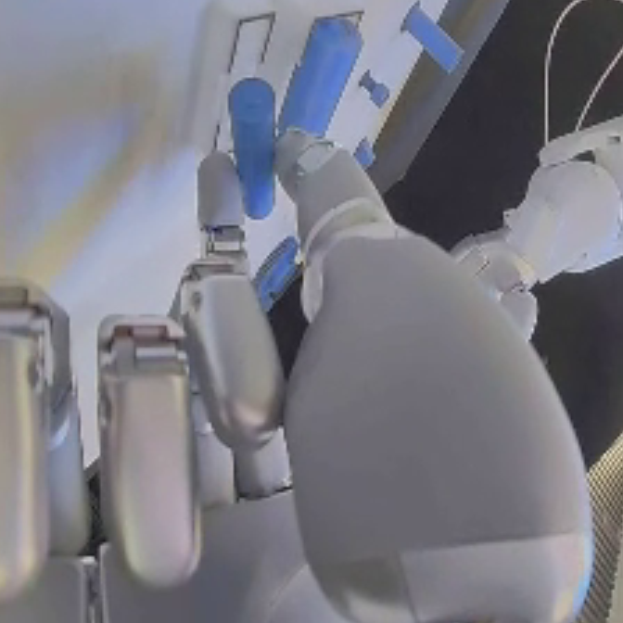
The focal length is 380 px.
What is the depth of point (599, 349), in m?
0.798
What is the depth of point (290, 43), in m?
0.157
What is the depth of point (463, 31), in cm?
42.4
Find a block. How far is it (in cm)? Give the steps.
Location: (315, 76)
Endpoints: (299, 65), (345, 84)
Span in the image = √((345 − 299)² + (84 − 65)²) = 50 px
Real span ≈ 2.1 cm
Depth = focal length × real span ÷ span in the image = 380 × 2.1 ÷ 50 = 16.0 cm
